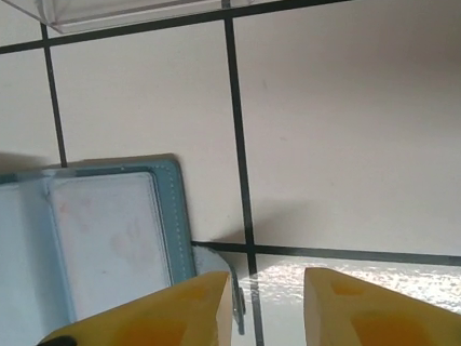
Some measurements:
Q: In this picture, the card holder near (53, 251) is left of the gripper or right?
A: left
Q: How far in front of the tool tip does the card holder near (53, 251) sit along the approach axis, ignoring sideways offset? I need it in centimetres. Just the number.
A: 10
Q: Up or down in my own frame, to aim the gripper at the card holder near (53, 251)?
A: down
